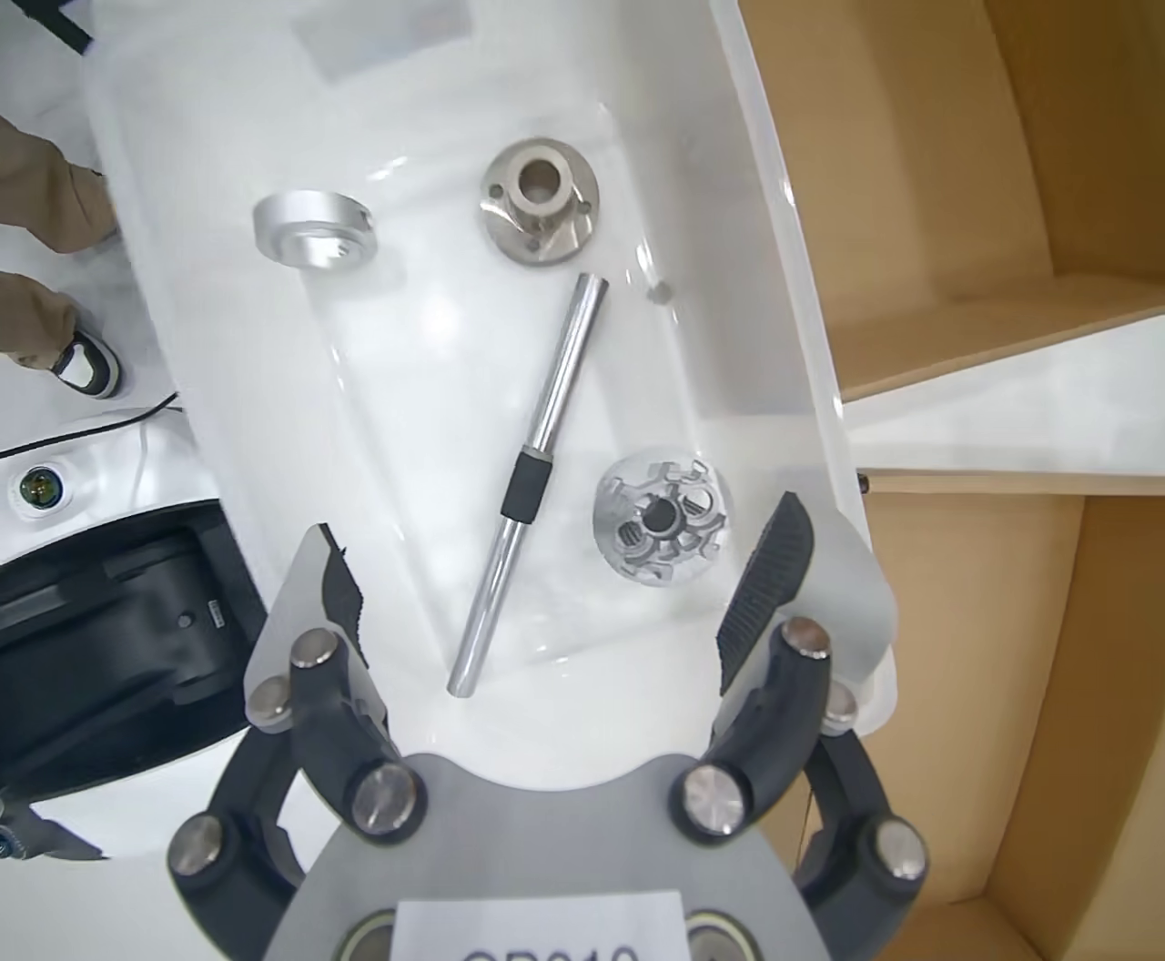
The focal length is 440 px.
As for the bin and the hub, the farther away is the bin.
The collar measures 4.6 cm across.
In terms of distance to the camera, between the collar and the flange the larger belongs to the flange.
